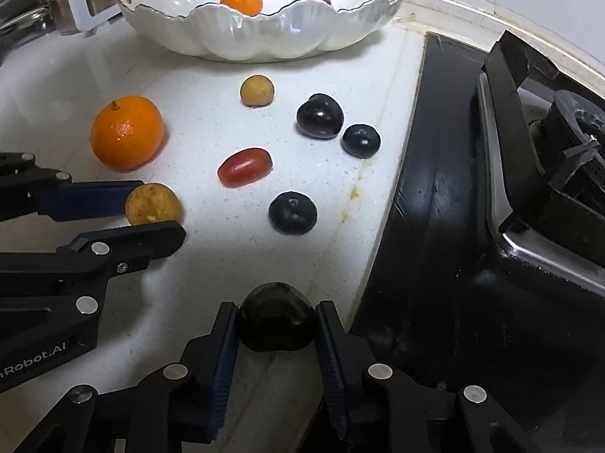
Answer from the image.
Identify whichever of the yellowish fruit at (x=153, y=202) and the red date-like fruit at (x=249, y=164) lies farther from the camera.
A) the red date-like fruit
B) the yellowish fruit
A
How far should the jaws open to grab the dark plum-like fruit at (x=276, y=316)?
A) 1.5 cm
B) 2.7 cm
B
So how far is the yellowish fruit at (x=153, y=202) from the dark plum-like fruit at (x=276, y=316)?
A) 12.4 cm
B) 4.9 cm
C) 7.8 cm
C
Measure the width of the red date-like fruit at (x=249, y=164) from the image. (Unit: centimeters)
1.8 cm
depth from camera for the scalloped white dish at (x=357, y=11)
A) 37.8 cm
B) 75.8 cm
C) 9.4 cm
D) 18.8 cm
D
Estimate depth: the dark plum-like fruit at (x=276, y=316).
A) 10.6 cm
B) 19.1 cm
A
